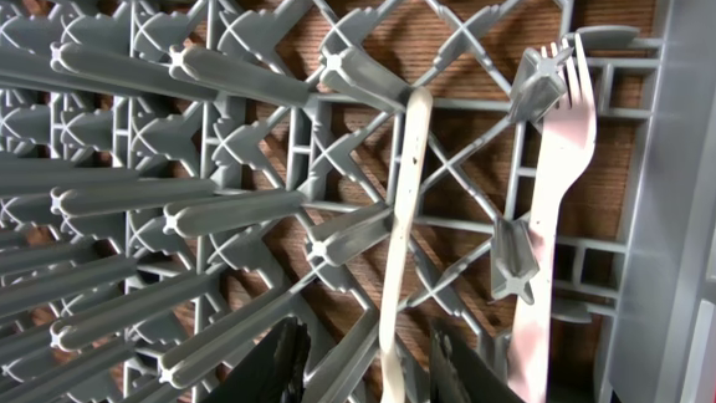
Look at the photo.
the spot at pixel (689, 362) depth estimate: 11 centimeters.
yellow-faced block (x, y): Not found.
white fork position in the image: (553, 184)
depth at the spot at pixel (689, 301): 11 centimeters.
